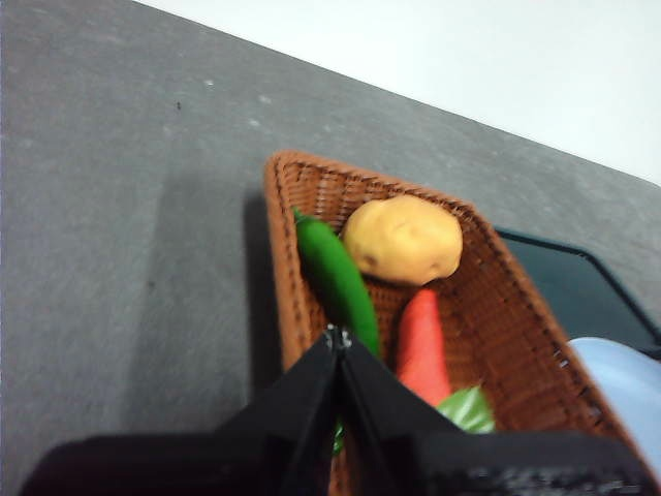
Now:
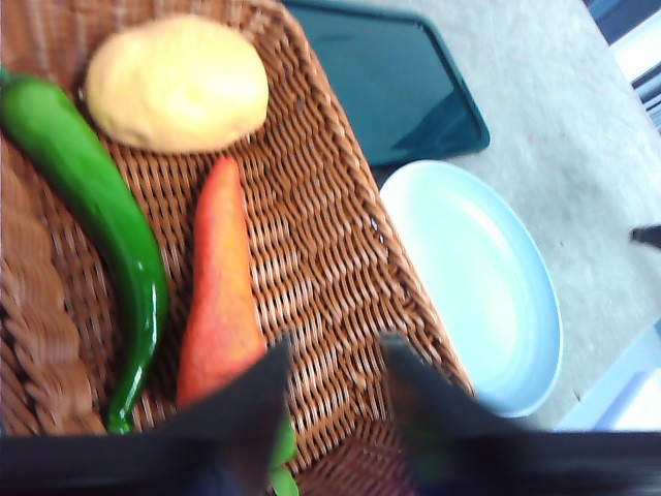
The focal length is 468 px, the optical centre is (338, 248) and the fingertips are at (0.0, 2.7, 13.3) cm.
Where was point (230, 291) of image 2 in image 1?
[428, 361]
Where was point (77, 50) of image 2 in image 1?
[338, 216]
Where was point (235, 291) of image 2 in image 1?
[432, 362]
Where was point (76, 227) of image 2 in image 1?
[321, 311]
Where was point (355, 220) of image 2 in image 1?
[537, 346]
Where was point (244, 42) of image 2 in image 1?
[447, 216]
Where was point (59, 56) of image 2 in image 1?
[326, 219]
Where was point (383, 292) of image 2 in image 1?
[570, 411]
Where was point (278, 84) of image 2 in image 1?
[467, 254]
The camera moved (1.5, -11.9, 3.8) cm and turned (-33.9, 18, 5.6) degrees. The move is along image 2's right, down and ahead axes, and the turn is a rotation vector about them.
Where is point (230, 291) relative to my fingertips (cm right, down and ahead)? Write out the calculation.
In image 1: (428, 361)
Lens distortion: small
With the camera's turn undone = (428, 361) rotated by (33.9, -18, -5.6) degrees = (272, 71)
Parallax in y = 71 − 291 = -220 px
Pixels from centre = 71 − 248 = -177 px
Depth = (focal length × move down − pixels from centre × move ahead) / parallax = (468 × (-11.9) − (-177) × 3.8) / (-220) = (-5569.2 − (-672.6)) / (-220) = -4896.6 / (-220) = 22.3 cm
Right of the camera = (x − centre x) × depth / focal length = (230 − 338) × 22.3 / 468 = -5.1 cm
Down from the camera = (y − centre y) × depth / focal length = (291 − 248) × 22.3 / 468 = 2.0 cm
Offset = (right, down, depth) − fingertips = (-5.1, 2.0, 22.3) − (0.0, 2.7, 13.3) = (-5.1, -0.7, 9.0) cm
Would closing now pinch that exact spot? no
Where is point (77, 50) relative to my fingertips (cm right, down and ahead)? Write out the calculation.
In image 1: (338, 216)
Lens distortion: small
With the camera's turn undone = (338, 216) rotated by (33.9, -18, -5.6) degrees = (138, -122)
Parallax in y = -122 − 50 = -172 px
Pixels from centre = -122 − 248 = -370 px
Depth = (focal length × move down − pixels from centre × move ahead) / parallax = (468 × (-11.9) − (-370) × 3.8) / (-172) = (-5569.2 − (-1406)) / (-172) = -4163.2 / (-172) = 24.2 cm
Right of the camera = (x − centre x) × depth / focal length = (77 − 338) × 24.2 / 468 = -13.5 cm
Down from the camera = (y − centre y) × depth / focal length = (50 − 248) × 24.2 / 468 = -10.2 cm
Offset = (right, down, depth) − fingertips = (-13.5, -10.2, 24.2) − (0.0, 2.7, 13.3) = (-13.5, -12.9, 10.9) cm
Would closing now pinch that exact spot? no
